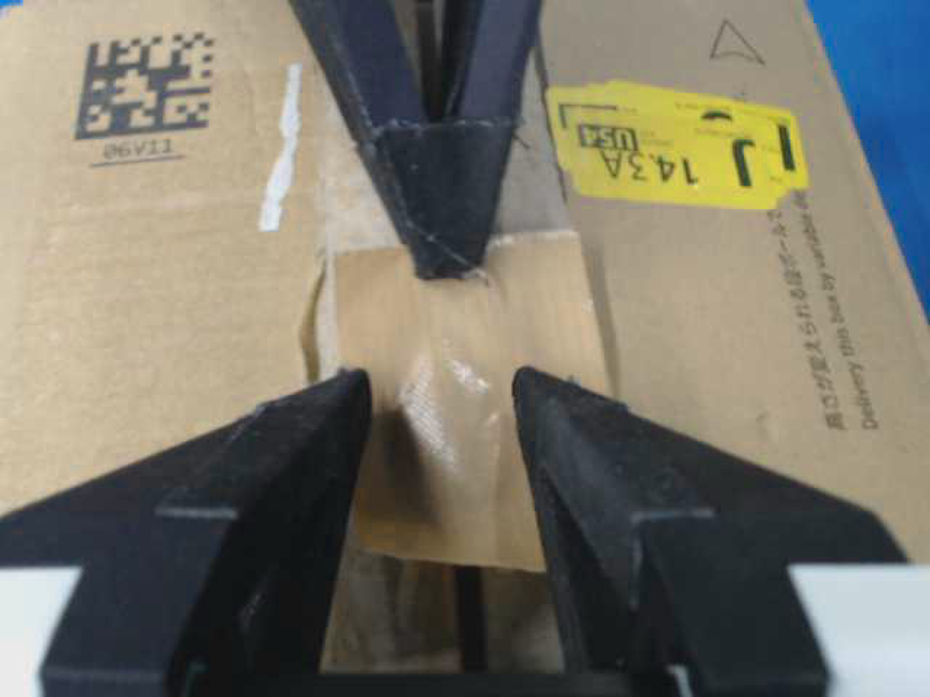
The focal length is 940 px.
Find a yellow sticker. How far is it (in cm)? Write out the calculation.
Pixel: (676, 145)
Edge pixels: (553, 134), (805, 157)
Apparent size = sqrt((805 - 553)**2 + (157 - 134)**2) = 253 px
Actual size ~ 5.7 cm
Distance from the camera = focal length * actual size / apparent size = 940 * 5.7 / 253 = 21.2 cm
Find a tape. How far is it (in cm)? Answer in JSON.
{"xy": [441, 385], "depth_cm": 16.5}
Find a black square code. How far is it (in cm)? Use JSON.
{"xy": [143, 84], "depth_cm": 22.3}
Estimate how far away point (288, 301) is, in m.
0.192
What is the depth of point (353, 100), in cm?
15.0
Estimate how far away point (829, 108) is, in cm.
22.3
